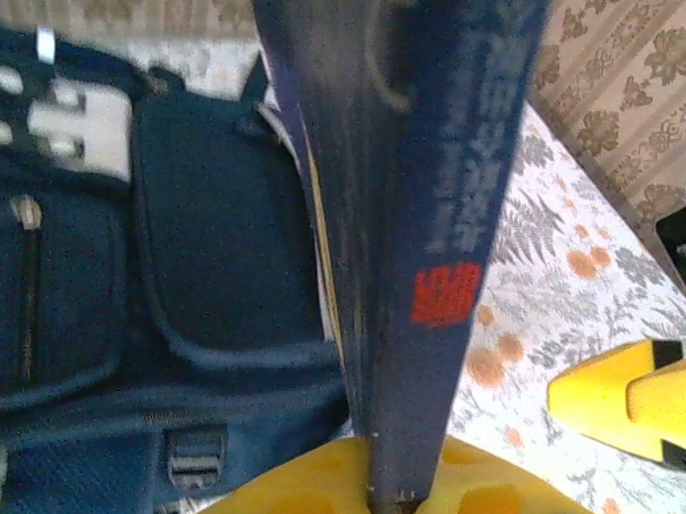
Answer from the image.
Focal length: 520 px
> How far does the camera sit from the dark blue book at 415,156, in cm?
4.1cm.
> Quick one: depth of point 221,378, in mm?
296mm.
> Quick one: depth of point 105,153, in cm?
35.0cm.
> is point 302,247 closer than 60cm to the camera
Yes.
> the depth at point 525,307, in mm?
521mm.
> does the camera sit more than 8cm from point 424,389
No.
